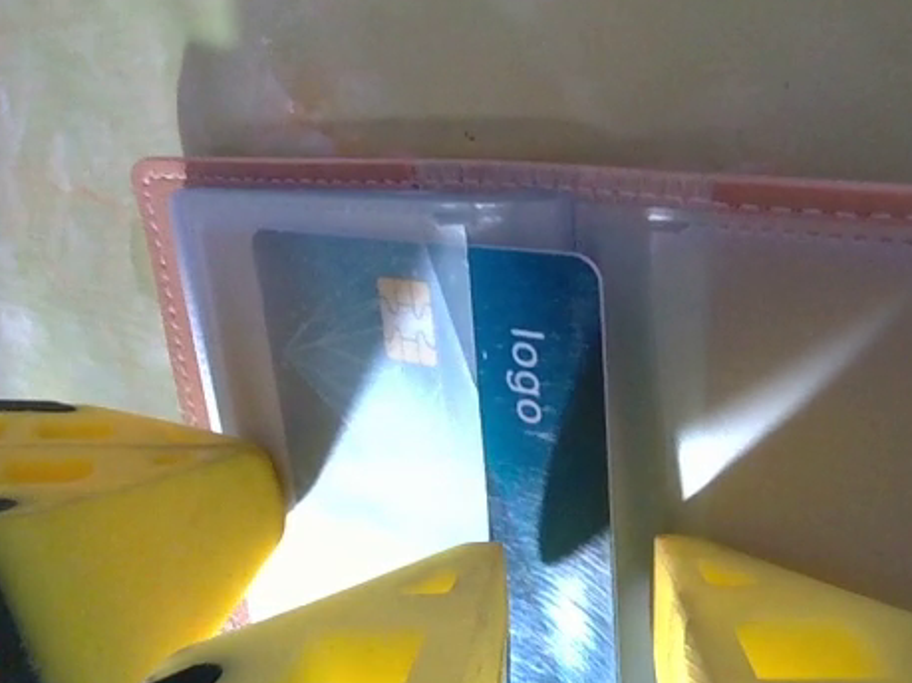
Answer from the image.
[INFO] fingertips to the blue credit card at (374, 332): 4.0 centimeters
